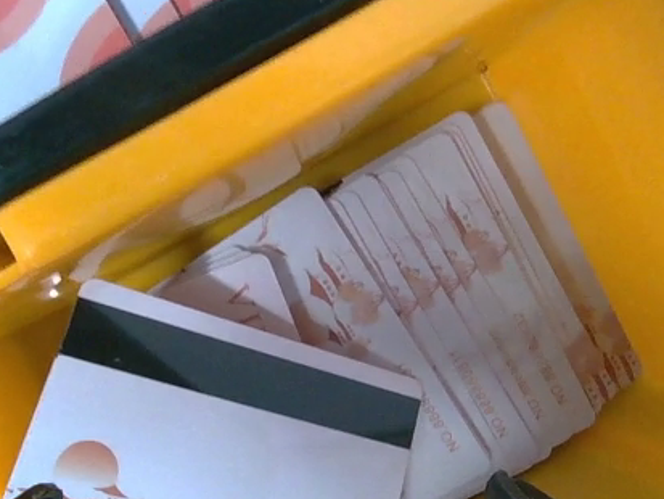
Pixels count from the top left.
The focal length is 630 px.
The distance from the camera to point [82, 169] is 3.4 inches.
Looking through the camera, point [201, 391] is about 5.3 inches away.
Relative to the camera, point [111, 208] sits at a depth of 3.4 inches.
